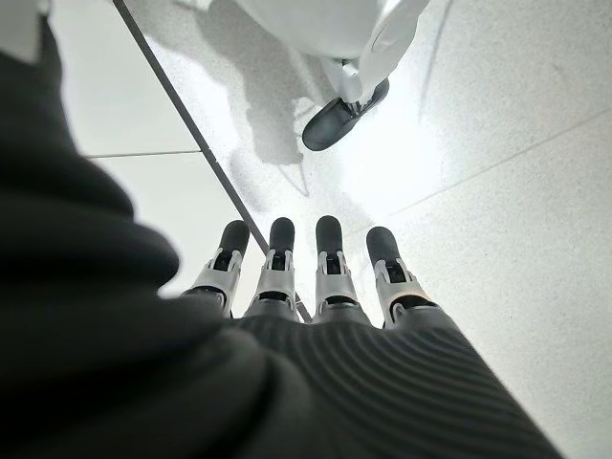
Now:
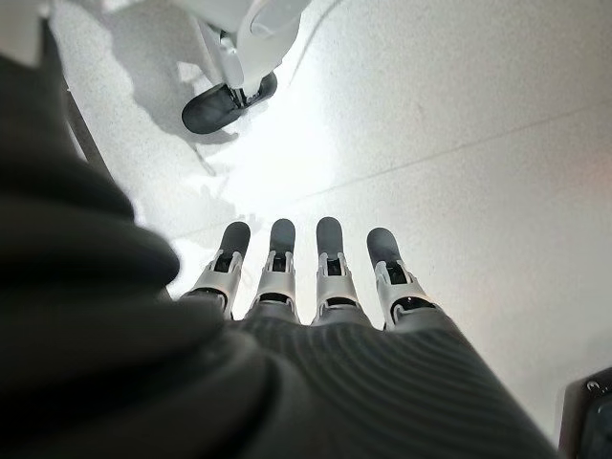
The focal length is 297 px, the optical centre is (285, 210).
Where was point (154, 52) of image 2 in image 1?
[266, 99]
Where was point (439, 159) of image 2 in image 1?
[598, 121]
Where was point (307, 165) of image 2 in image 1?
[424, 164]
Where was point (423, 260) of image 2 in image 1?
[600, 247]
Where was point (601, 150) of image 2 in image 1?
out of view
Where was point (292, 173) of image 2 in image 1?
[408, 175]
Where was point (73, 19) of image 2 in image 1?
[205, 93]
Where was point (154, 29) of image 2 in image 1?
[263, 80]
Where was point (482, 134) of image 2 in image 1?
out of view
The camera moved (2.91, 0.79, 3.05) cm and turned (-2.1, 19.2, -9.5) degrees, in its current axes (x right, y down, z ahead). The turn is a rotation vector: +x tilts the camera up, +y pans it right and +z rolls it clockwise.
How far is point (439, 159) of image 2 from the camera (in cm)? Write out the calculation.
Match in image 1: (598, 121)
Lens distortion: too large to triangulate
Estimated depth ≈ 62.2 cm
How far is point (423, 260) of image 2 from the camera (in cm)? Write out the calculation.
Match in image 1: (600, 247)
Lens distortion: too large to triangulate
Estimated depth ≈ 66.8 cm
